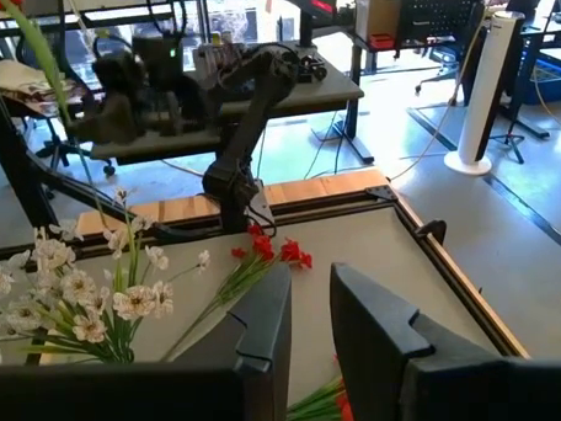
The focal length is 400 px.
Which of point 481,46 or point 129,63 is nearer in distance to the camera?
point 129,63

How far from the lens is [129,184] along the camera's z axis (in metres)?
2.59

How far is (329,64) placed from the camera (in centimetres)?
134.6

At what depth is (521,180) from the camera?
2.61 meters

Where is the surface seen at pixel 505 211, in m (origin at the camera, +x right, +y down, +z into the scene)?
(1.331, 0.004, 2.363)

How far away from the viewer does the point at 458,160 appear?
9.132ft

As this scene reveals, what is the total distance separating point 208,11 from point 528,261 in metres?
3.03

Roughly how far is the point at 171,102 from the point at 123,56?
3.52 inches

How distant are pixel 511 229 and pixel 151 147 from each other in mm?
2013

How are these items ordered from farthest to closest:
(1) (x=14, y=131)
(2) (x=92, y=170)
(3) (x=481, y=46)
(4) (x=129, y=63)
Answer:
(2) (x=92, y=170)
(3) (x=481, y=46)
(1) (x=14, y=131)
(4) (x=129, y=63)

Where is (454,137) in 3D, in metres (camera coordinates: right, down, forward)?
(1.336, -0.561, 3.065)

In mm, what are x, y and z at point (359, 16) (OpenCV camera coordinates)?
(489, -1193, 2454)

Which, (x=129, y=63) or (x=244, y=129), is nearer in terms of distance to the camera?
(x=129, y=63)

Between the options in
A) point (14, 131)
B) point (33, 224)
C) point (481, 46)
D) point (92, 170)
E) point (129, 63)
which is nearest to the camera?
point (129, 63)

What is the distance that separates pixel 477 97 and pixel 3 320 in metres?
2.71

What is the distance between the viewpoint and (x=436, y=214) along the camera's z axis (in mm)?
2351

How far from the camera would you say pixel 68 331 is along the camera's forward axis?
1.279 feet

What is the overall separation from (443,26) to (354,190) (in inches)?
73.39

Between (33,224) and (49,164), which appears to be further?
(49,164)

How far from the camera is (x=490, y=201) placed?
2444mm

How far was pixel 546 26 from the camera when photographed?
2572mm

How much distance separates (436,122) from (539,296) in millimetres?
1820

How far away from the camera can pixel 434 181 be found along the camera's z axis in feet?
8.64
